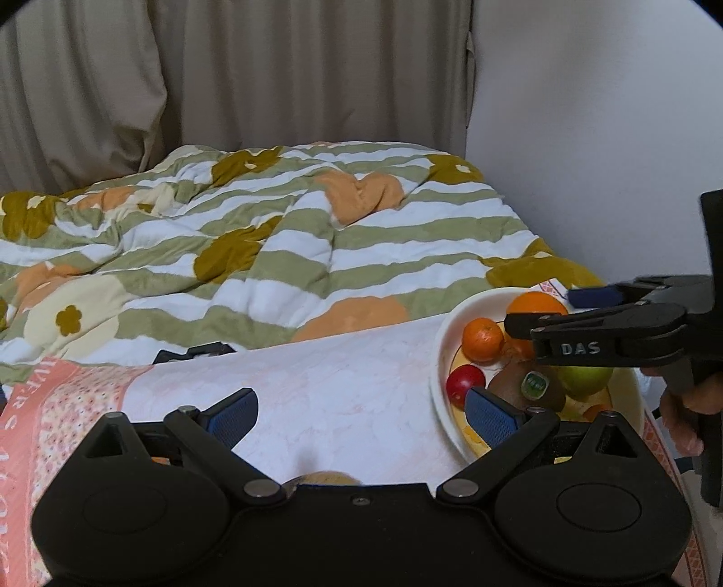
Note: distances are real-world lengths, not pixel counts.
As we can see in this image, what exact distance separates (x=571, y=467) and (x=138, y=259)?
79.5 cm

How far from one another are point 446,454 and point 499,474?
0.175 m

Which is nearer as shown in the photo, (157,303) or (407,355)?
(407,355)

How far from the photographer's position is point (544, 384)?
211mm

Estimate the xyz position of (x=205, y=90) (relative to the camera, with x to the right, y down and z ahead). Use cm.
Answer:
(-55.1, -79.5, 90.0)

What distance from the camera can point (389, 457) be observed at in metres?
0.224

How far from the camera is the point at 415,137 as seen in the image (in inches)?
50.30

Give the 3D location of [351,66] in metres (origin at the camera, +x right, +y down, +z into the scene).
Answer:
(-0.038, -0.905, 0.982)

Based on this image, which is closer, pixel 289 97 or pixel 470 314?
pixel 470 314

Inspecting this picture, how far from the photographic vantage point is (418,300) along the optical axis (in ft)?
1.709

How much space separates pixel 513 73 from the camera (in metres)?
0.778

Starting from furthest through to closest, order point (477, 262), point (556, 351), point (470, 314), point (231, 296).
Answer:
point (477, 262) > point (231, 296) > point (470, 314) > point (556, 351)

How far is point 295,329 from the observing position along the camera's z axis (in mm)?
531

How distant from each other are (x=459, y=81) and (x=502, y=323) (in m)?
1.137

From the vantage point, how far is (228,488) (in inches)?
2.41

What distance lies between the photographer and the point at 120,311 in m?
0.537

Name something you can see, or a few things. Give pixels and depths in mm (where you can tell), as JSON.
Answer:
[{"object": "red fruit", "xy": [465, 383]}, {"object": "small mandarin", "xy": [482, 338], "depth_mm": 260}, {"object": "kiwi", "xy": [526, 388], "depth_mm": 210}, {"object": "striped quilt", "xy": [270, 235], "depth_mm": 645}, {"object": "green apple", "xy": [585, 379], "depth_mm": 223}]

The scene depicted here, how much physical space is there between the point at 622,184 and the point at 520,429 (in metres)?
0.814
